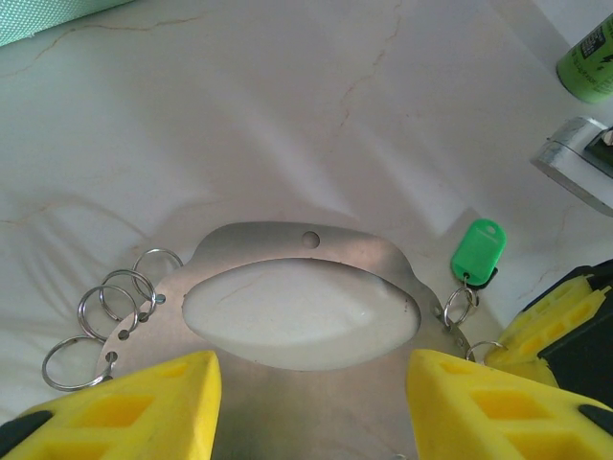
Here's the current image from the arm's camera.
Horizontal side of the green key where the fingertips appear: left
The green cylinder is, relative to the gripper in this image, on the right.
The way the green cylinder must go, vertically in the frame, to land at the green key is down.
